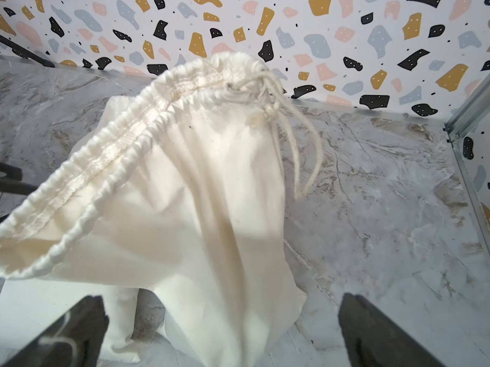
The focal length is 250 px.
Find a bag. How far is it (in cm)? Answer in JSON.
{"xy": [156, 213], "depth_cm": 14.0}
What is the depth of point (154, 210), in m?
0.139
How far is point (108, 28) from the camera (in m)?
0.561
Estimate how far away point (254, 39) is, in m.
0.503
